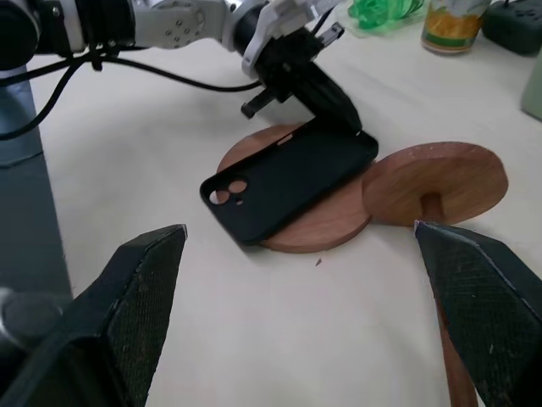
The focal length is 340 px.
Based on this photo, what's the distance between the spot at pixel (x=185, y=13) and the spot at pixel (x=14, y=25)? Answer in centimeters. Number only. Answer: 13
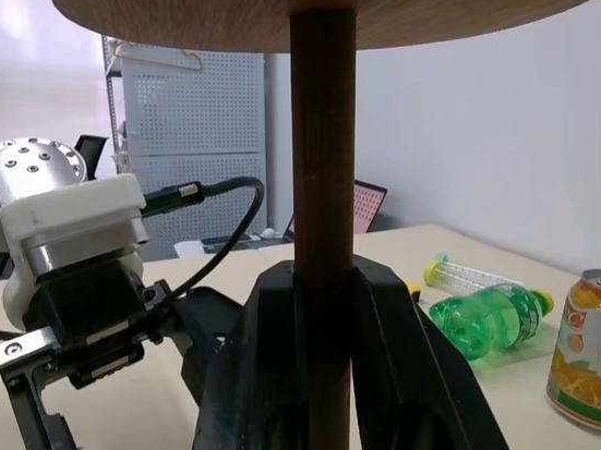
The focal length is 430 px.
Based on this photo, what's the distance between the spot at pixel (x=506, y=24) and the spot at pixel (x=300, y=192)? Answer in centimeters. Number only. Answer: 6
